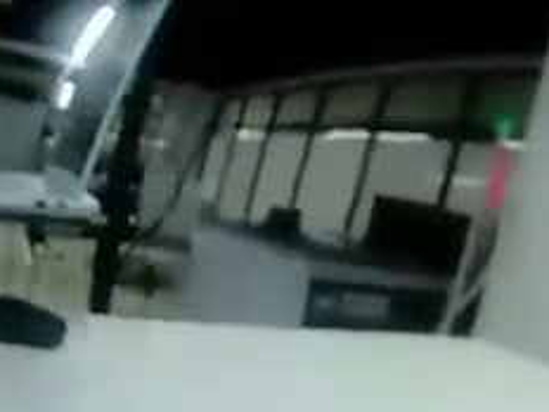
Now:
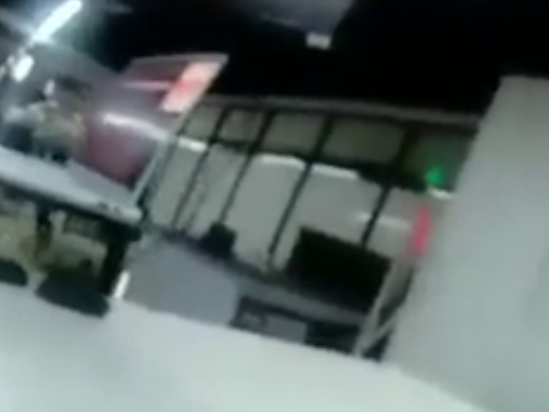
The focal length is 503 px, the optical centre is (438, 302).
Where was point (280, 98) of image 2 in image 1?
[327, 72]
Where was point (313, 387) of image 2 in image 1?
[356, 395]
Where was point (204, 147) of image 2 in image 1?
[264, 135]
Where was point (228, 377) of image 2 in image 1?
[218, 406]
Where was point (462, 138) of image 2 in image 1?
[527, 81]
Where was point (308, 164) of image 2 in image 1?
[373, 133]
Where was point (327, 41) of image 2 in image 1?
out of view
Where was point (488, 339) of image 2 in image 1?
out of view
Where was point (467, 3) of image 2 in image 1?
out of view
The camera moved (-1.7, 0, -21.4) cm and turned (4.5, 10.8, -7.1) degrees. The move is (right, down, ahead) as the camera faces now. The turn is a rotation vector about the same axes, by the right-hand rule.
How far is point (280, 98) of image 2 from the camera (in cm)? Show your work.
Same point in image 1: (327, 72)
Lens distortion: too large to triangulate
Depth ≈ 447.2 cm
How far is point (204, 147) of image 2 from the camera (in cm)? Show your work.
Same point in image 1: (264, 135)
Lens distortion: too large to triangulate
Depth ≈ 466.6 cm
